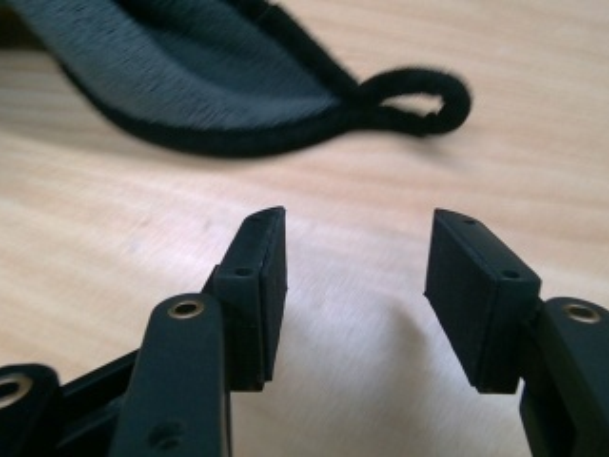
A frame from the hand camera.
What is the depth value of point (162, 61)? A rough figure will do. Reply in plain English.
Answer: Close to 14cm.
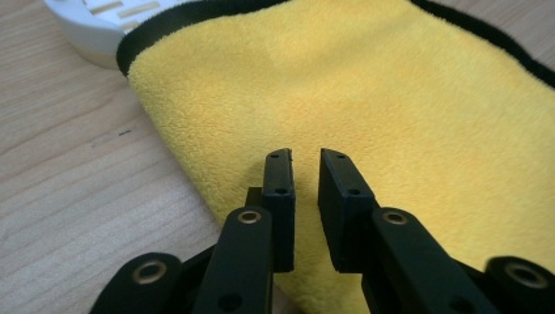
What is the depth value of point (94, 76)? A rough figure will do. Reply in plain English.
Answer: Close to 14cm.
